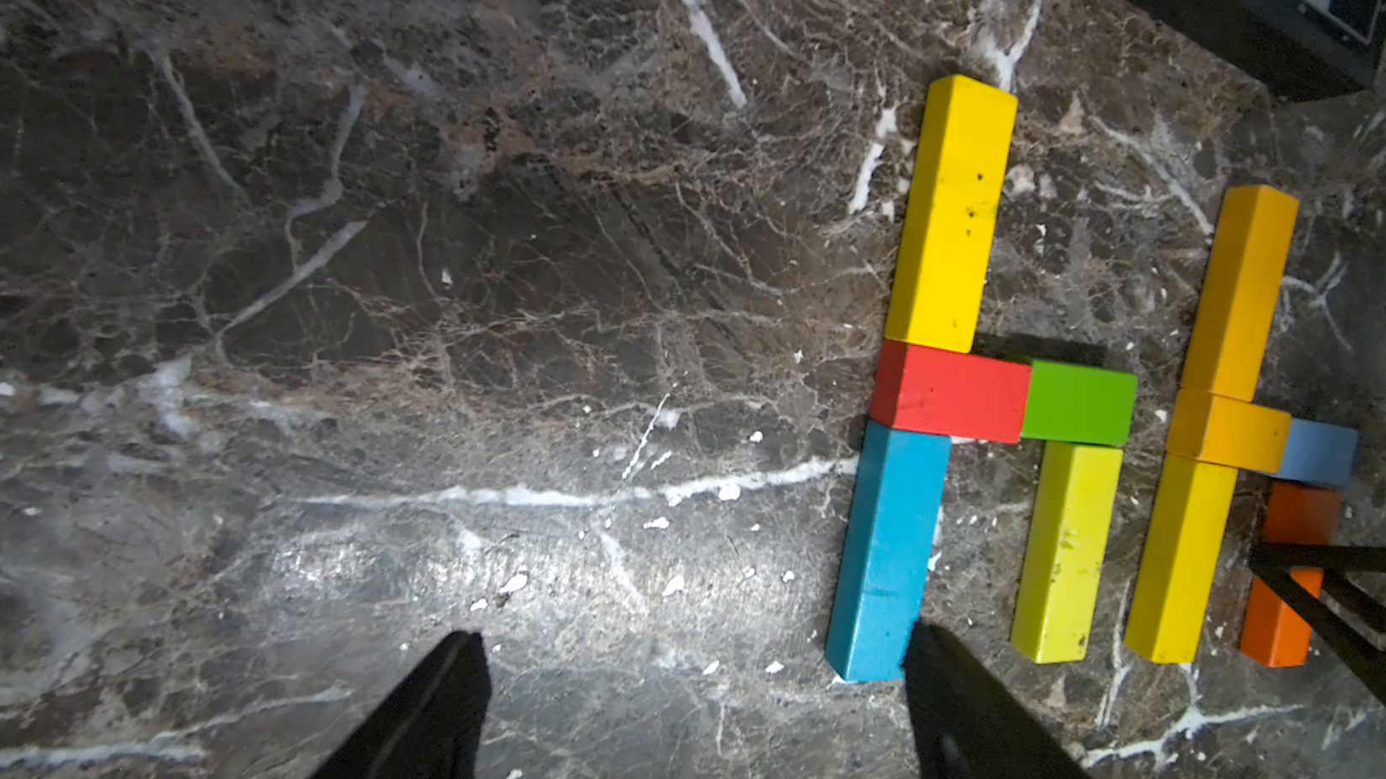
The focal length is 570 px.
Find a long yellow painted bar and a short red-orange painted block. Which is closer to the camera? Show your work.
Long yellow painted bar: pixel (1194, 487), depth ≈ 26.1 cm
Short red-orange painted block: pixel (941, 392), depth ≈ 20.9 cm
Comparison: 20.9 < 26.1
Closer: short red-orange painted block
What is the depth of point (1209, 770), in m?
0.31
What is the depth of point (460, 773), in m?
0.09
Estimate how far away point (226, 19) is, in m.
0.15
